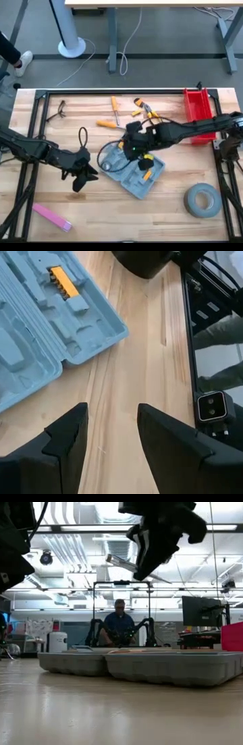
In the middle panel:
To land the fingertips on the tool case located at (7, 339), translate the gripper 0.103 m left, 0.013 m up and 0.128 m forward.
